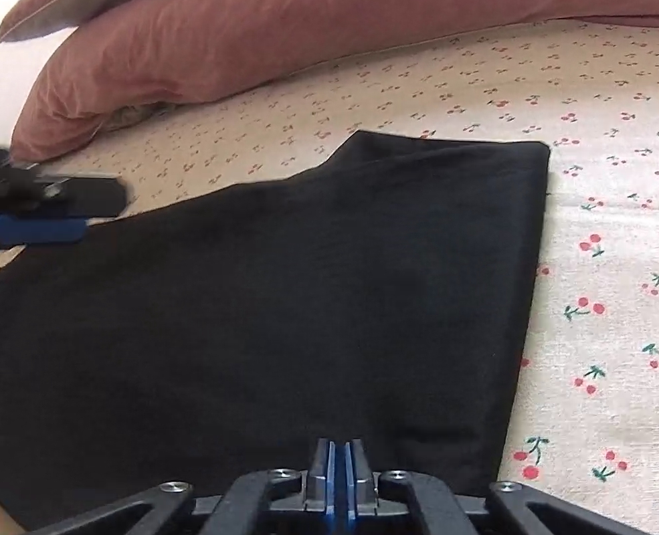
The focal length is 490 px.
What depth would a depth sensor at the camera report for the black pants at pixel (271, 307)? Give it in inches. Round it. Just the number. 10
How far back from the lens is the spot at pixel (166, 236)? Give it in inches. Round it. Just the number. 14
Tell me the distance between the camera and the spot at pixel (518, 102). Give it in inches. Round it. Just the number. 14
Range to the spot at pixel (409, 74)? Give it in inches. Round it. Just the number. 19
